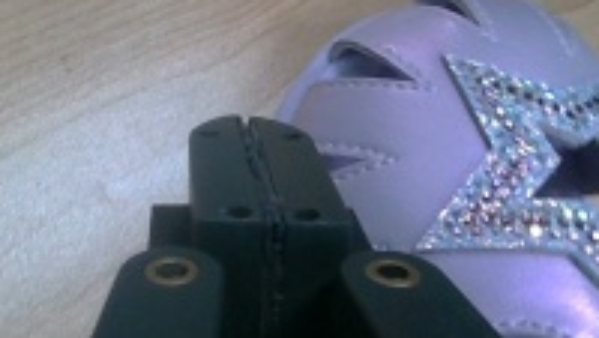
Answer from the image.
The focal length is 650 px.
The picture puts the glitter star @ (528, 174) at a depth of 0.09 m.
Judging by eye, the point at (369, 10) is 0.16 m from the camera.
In the real scene, the point at (306, 142) and the point at (498, 151) are separated by 0.03 m, point to point.
Looking at the point at (381, 58) and the point at (193, 336), the camera sits closer to the point at (193, 336).
From the viewpoint of this photo, the point at (387, 97) is 0.10 m away.
Between the glitter star @ (528, 174) and the point at (387, 97), the distance is 0.02 m.
